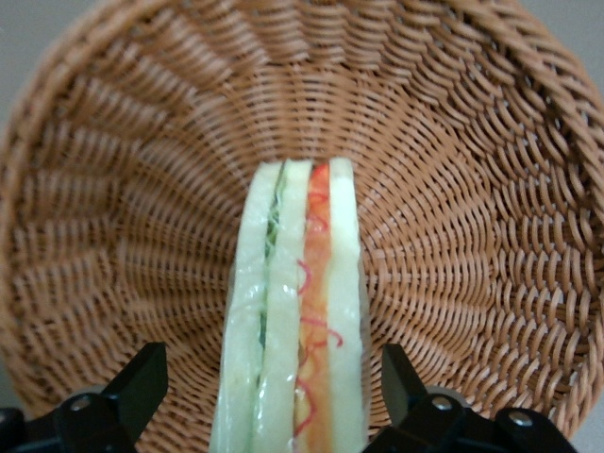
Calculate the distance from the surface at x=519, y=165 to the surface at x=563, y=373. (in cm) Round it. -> 10 cm
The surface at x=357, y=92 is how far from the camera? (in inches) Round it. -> 7 in
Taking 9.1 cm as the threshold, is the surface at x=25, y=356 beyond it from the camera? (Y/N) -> Y
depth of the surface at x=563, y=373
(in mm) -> 180 mm
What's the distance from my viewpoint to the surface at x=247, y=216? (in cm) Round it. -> 16 cm
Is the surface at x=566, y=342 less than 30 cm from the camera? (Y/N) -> Y
